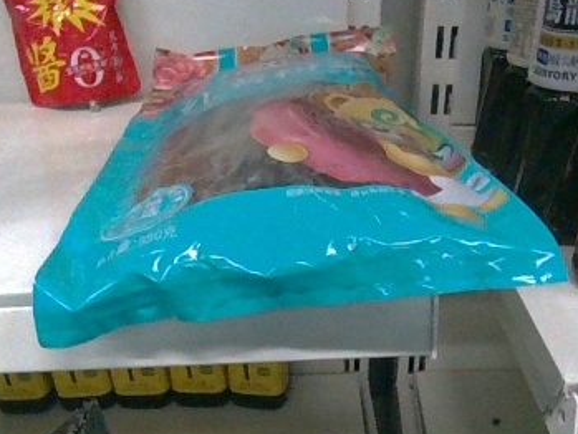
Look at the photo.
Question: Which is the far one, the spot at pixel (338, 113) or the teal bag at pixel (303, 204)?
Answer: The spot at pixel (338, 113)

Question: farther from camera: the spot at pixel (308, 20) or the spot at pixel (179, 168)?
Answer: The spot at pixel (308, 20)

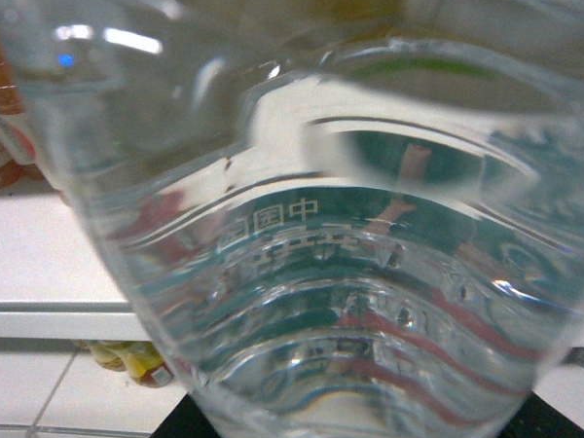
Question: Which is the far one, the spot at pixel (8, 97) or the spot at pixel (80, 430)?
Answer: The spot at pixel (80, 430)

Question: farther from camera: the spot at pixel (535, 399) or the spot at pixel (6, 260)?
Answer: The spot at pixel (6, 260)

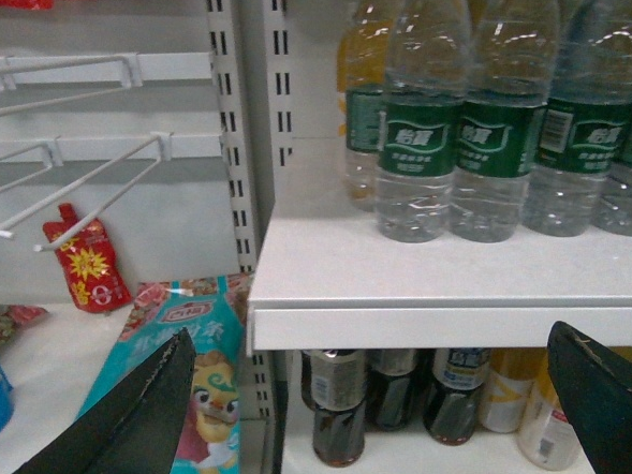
Question: Which is the far one, the red sachet at pixel (85, 267) or the spot at pixel (484, 404)?
Answer: The red sachet at pixel (85, 267)

Question: farther from camera: the spot at pixel (450, 152) or the spot at pixel (142, 40)?
Answer: The spot at pixel (142, 40)

